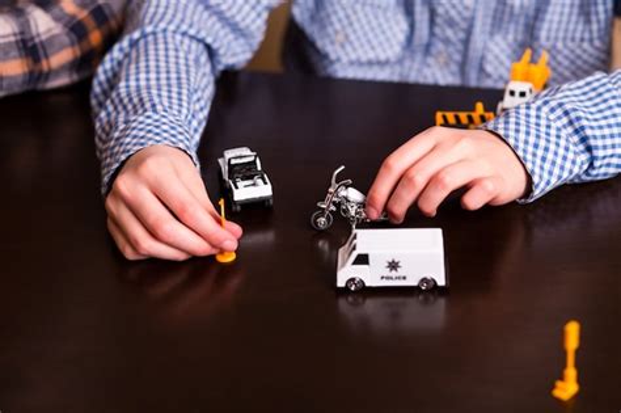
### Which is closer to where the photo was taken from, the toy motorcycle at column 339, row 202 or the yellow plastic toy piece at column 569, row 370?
yellow plastic toy piece

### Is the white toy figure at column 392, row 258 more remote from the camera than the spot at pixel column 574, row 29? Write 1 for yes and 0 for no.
0

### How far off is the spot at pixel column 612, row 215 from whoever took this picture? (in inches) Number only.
36.8

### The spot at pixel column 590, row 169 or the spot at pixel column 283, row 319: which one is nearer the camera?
spot at pixel column 283, row 319

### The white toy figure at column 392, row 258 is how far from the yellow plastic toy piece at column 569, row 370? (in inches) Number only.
5.3

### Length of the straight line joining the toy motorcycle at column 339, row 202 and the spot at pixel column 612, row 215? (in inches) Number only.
7.5

